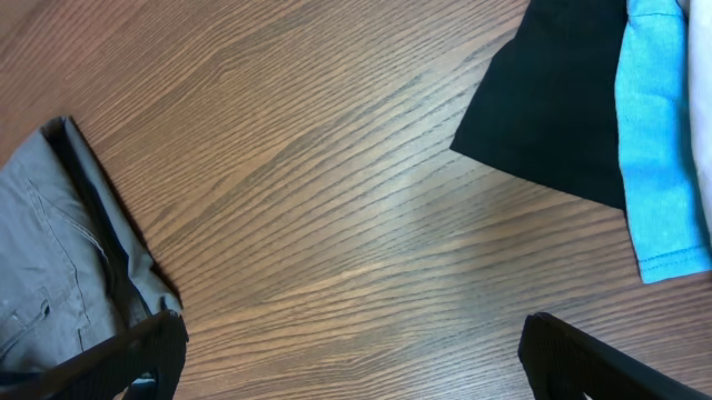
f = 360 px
Prompt: How far ahead of the fingertips, along the approach axis, is the grey cloth at (x=82, y=289), in mm? Just the number.
Response: 255

Prompt: Compared with the jaws, is the grey cloth at (x=82, y=289) on the left or the right?
Response: left

